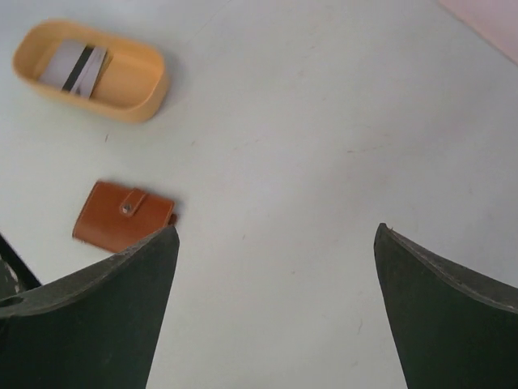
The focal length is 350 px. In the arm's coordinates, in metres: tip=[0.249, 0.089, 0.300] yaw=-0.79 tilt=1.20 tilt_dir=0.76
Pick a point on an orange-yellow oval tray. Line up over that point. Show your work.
Orange-yellow oval tray: at (136, 89)
Where the gripper would land: (259, 281)
Gap right in the image ≈ -0.177 m
Gap up in the image ≈ 0.257 m
Image right, in the arm's axes = (cos(yaw), sin(yaw)) = (cos(-0.79), sin(-0.79)) = (0.704, -0.710)
Image up, in the arm's axes = (-sin(yaw), cos(yaw)) = (0.710, 0.704)
Move = gap right × image right + gap up × image up = -0.177 × (0.704, -0.710) + 0.257 × (0.710, 0.704) = (0.058, 0.307) m
Target = tip + move = (0.249, 0.089) + (0.058, 0.307) = (0.307, 0.396) m
Distance to move = √(0.058² + 0.307²) = 0.312 m
Lined up before moving (within 0.02 m)? 0.312 ≥ 0.02, so no
